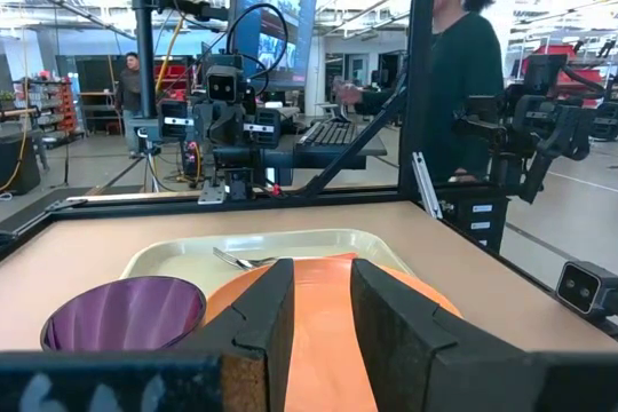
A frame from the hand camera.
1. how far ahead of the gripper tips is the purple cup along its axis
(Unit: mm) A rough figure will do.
109 millimeters
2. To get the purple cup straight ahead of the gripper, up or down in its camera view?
down
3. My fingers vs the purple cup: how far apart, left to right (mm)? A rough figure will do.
111 millimeters to the left
